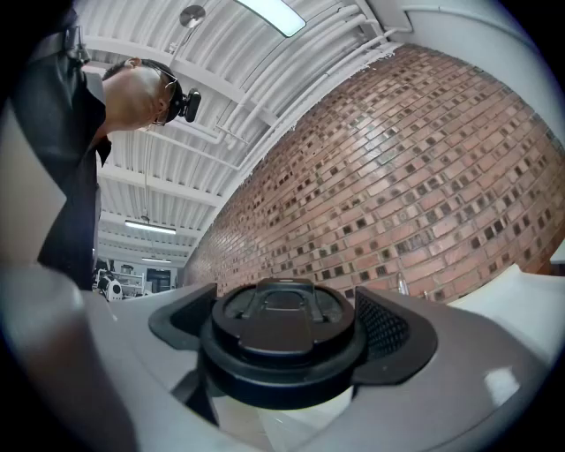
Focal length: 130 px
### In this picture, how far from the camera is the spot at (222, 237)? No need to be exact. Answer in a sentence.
The spot at (222, 237) appears at a camera distance of 6 feet.

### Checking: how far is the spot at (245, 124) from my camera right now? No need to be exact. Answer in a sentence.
The spot at (245, 124) lies at roughly 4 feet from the camera.

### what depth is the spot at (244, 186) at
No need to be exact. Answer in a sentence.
The distance from the camera to the spot at (244, 186) is 5 feet.

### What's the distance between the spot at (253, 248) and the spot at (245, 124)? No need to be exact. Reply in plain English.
Straight-line distance, the spot at (253, 248) to the spot at (245, 124): 4 feet.

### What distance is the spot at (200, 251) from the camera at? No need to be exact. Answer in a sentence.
From the viewpoint of this photo, the spot at (200, 251) is 9 feet away.

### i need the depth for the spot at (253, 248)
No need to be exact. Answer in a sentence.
From where the picture was taken, the spot at (253, 248) is about 4 feet away.

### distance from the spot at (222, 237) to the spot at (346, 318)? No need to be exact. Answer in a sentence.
The estimated distance from the spot at (346, 318) to the spot at (222, 237) is 7 feet.

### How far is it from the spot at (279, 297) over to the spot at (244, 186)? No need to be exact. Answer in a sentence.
Between the spot at (279, 297) and the spot at (244, 186), the distance is 6 feet.

